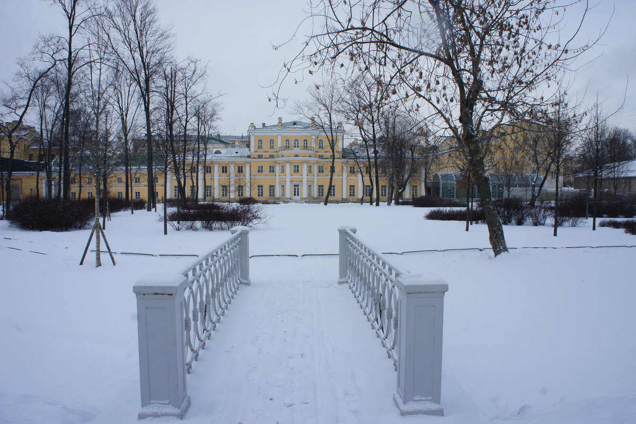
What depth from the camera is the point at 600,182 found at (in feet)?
70.7

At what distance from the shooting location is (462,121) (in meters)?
7.91

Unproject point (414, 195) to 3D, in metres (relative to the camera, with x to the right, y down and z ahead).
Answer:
(14.56, -2.55, 55.88)

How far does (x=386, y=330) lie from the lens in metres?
3.43

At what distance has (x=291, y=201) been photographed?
50094mm

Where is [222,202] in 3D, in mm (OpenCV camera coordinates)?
(-8891, -887, 34500)

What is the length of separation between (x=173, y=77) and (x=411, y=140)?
60.6 ft

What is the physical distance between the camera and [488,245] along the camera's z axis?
10492 millimetres

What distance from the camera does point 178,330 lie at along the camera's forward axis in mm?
2432

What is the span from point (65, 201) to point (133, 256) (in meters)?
8.18

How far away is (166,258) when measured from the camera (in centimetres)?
845

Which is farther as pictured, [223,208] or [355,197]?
[355,197]

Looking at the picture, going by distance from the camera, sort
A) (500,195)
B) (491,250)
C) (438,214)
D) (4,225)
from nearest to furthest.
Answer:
(491,250) → (4,225) → (438,214) → (500,195)

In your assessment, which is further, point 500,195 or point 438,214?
point 500,195

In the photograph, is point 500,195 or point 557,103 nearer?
point 557,103

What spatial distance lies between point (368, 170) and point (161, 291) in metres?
46.2

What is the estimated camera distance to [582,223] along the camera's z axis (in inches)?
669

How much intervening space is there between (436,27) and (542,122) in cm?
272

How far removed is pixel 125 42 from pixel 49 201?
12386 millimetres

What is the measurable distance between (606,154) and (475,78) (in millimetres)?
16915

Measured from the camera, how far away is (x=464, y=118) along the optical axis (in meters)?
7.74

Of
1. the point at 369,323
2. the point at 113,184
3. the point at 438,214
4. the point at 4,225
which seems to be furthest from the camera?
the point at 113,184

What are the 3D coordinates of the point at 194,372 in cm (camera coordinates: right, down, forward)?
(-103, 133, 308)
